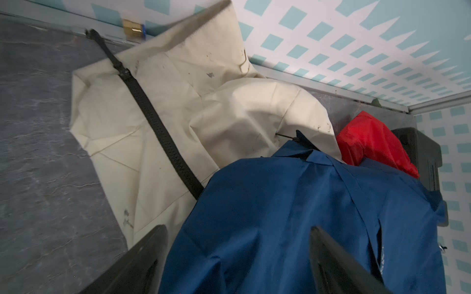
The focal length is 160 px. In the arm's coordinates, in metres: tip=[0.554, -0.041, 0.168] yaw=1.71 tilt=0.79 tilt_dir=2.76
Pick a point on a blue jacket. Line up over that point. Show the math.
Blue jacket: pixel (239, 249)
Spot straight below the gripper: (189, 202)
Offset right in the image ≈ 0.013 m
Offset up in the image ≈ -0.017 m
Image right, in the arm's axes = (cos(yaw), sin(yaw)) = (cos(1.71), sin(1.71)) = (-0.139, 0.990)
Image up, in the arm's axes = (-sin(yaw), cos(yaw)) = (-0.990, -0.139)
Move = offset right * image right + offset up * image up = 0.013 * (-0.139, 0.990) + (-0.017) * (-0.990, -0.139) = (0.015, 0.015) m
Goal = tip + move = (0.554, -0.041) + (0.015, 0.015) = (0.569, -0.026) m
Distance to move = sqrt(0.015^2 + 0.015^2) = 0.021 m
Lined up before moving (within 0.02 m)? 0.021 >= 0.02, so no
